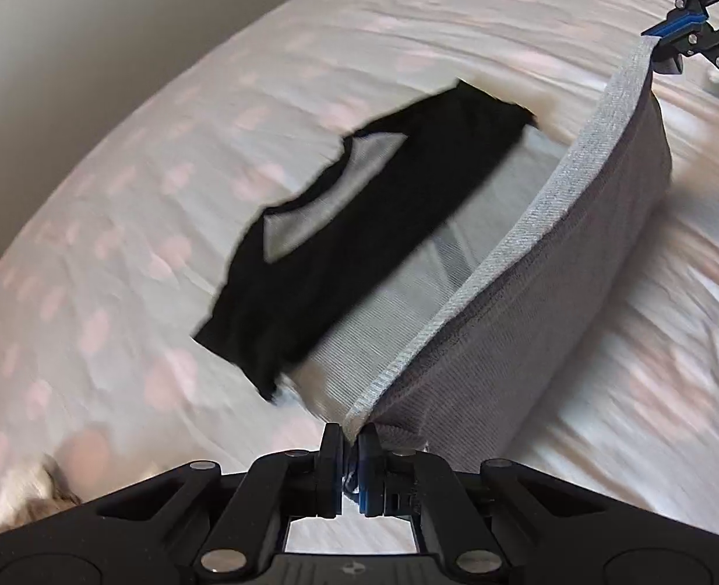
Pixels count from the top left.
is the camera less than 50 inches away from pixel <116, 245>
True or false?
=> true
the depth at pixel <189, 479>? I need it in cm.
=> 8.4
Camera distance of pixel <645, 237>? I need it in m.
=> 0.310
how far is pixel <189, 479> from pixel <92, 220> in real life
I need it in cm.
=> 76.3
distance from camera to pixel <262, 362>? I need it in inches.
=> 14.4
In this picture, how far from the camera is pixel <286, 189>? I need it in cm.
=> 49.4
